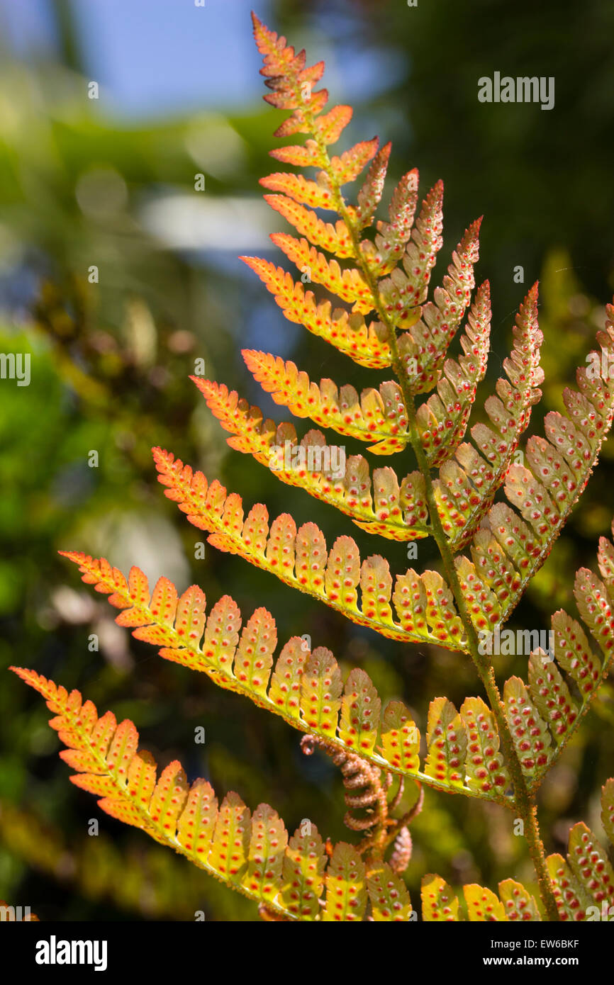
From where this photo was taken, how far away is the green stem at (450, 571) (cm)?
17.2 cm from the camera.
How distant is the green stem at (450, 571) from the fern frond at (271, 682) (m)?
I'd say 0.038 m.
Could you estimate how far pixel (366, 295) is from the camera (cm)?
Estimated at 17.1 cm.
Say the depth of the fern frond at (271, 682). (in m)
Somewhere near 0.180 m.
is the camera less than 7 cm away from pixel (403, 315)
no
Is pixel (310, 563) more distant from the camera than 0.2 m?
no
